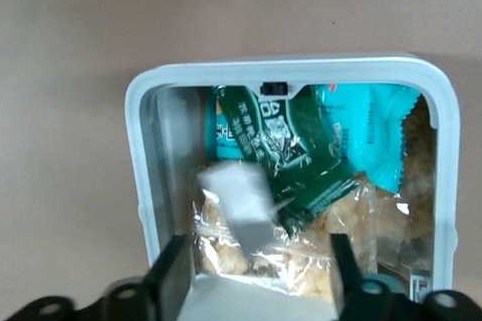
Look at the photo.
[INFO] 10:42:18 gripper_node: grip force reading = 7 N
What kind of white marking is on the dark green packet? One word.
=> Text
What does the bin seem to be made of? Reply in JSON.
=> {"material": "plastic"}
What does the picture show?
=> A pale bin holding several packaged items, including green, blue and clear packets, seen from above with black gripper fingers at the bottom edge.
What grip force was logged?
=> 7 N
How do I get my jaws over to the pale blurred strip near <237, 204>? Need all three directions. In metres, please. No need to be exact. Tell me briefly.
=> The move is 0.01 meters to the left, 0.01 meters up and 0.04 meters forward.
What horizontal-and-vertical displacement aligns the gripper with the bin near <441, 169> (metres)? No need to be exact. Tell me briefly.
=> You'd go 0.07 meters to the right and 0.04 meters up.
